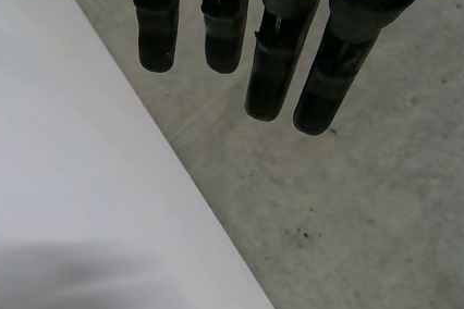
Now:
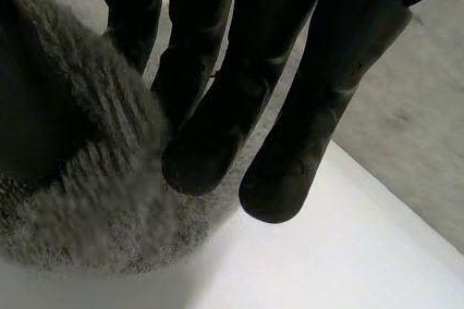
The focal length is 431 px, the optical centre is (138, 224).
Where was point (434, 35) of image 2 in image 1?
[347, 152]
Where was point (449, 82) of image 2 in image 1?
[355, 207]
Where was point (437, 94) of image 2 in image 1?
[341, 217]
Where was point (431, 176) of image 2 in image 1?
out of view
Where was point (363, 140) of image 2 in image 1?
[261, 248]
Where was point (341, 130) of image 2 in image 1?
[241, 230]
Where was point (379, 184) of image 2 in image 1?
[257, 301]
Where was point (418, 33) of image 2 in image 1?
[333, 146]
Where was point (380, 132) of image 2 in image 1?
[279, 243]
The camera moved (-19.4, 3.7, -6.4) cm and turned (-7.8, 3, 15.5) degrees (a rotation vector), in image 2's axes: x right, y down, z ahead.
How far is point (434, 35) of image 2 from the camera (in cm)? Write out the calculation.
Match in image 1: (347, 152)
Lens distortion: small
Corrected for the turn = (347, 152) rotated by (7.8, -3, -15.5) degrees = (293, 41)
Parallax in x = 293 - 434 = -141 px
Pixels from centre = 293 - 138 = 155 px
Depth = (focal length × move right - pixels from centre × move ahead) / parallax = (431 × (-19.4) - 155 × (-6.4)) / (-141) = (-8361.4 - (-992)) / (-141) = -7369.4 / (-141) = 52.3 cm
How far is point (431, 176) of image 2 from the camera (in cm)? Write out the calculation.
Match in image 1: out of view, so can't triangulate
Estimated depth ≈ 55.1 cm
